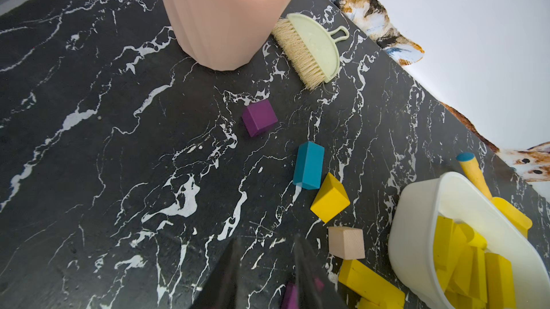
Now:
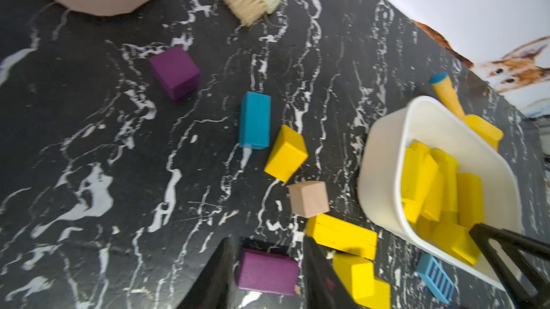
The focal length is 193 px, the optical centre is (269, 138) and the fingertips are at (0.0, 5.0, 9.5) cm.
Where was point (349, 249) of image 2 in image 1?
[379, 303]
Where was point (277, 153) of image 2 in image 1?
[324, 196]
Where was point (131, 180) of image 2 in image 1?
[212, 193]
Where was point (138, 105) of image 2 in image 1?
[226, 136]
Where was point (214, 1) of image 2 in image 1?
[288, 69]
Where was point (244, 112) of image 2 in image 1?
[302, 156]
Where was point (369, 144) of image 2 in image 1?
[400, 205]
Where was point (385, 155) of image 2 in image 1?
[418, 218]
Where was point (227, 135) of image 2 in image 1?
[285, 172]
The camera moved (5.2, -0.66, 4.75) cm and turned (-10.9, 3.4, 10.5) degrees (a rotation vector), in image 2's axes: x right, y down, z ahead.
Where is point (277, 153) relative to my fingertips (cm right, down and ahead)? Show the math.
Match in image 1: (324, 196)
Lens distortion: small
Corrected for the turn = (324, 196) rotated by (10.9, -3.4, -10.5) degrees = (316, 148)
Shift in x = 316 − 277 = 39 px
Pixels from centre = 316 − 269 = 47 px
Depth = (focal length × move right − pixels from centre × move ahead) ÷ shift = (193 × 5.2 − 47 × 4.75) ÷ 39 = (1003.6 − 223.25) ÷ 39 = 780.35 ÷ 39 = 20.0 cm
Right of the camera ≈ 0.9 cm
Down from the camera ≈ 1.4 cm
From the fingertips = (right, down, depth) − fingertips = (0.9, 1.4, 20.0) − (0.0, 5.0, 9.5) = (0.9, -3.6, 10.5) cm
Between the fingers? no
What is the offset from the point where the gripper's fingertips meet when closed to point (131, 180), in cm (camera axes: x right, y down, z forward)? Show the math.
Match in image 1: (212, 193)
Lens distortion: small
Corrected for the turn = (212, 193) rotated by (10.9, -3.4, -10.5) degrees = (209, 166)
Shift in x = 209 − 131 = 78 px
Pixels from centre = 209 − 269 = -60 px
Depth = (focal length × move right − pixels from centre × move ahead) ÷ shift = (193 × 5.2 − (-60) × 4.75) ÷ 78 = (1003.6 − (-285)) ÷ 78 = 1288.6 ÷ 78 = 16.5 cm
Right of the camera ≈ -11.8 cm
Down from the camera ≈ 3.4 cm
From the fingertips = (right, down, depth) − fingertips = (-11.8, 3.4, 16.5) − (0.0, 5.0, 9.5) = (-11.8, -1.6, 7.0) cm
Between the fingers? no
